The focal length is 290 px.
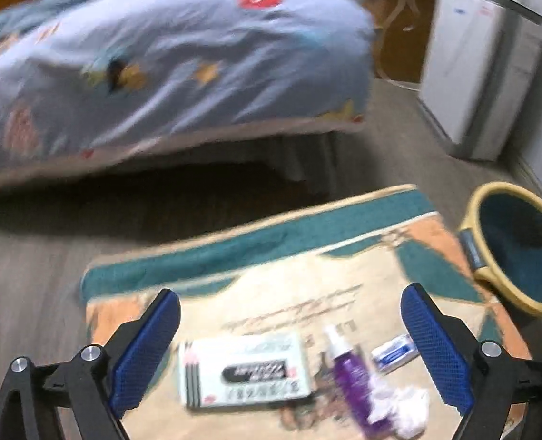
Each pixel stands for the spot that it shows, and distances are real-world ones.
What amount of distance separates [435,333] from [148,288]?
33.1cm

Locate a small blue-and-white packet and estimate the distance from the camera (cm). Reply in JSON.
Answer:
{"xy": [394, 351], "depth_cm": 26.9}

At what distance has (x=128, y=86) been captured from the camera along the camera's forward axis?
1.518ft

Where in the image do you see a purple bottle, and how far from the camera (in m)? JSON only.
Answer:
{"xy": [354, 377], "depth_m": 0.241}

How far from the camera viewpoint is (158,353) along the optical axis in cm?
9.2

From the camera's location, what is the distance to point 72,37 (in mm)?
423

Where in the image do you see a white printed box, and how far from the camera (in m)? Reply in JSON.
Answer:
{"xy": [244, 372], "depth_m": 0.258}

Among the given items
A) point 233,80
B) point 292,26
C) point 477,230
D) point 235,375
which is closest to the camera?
point 235,375

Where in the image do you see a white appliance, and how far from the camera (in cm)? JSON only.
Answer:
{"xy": [477, 73], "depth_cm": 62.5}

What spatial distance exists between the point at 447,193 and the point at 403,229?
503 millimetres

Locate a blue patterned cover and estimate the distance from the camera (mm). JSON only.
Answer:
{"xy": [149, 53], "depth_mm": 432}

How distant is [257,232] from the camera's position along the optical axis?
0.382 m

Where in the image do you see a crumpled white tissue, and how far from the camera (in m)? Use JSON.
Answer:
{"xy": [408, 413], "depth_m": 0.207}

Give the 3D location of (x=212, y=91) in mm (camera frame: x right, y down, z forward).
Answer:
(-99, -212, 447)

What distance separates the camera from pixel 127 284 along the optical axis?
0.337 meters

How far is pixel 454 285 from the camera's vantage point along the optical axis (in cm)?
31.8

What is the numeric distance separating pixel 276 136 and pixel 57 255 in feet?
2.128

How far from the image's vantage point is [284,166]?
0.578 meters

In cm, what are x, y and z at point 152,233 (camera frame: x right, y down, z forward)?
(-29.2, 3.5, 68.0)

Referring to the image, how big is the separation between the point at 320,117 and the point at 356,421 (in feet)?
1.372

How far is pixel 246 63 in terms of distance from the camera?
1.371 ft

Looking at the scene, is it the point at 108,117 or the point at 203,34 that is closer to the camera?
the point at 203,34

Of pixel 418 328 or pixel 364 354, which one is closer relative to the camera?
pixel 418 328
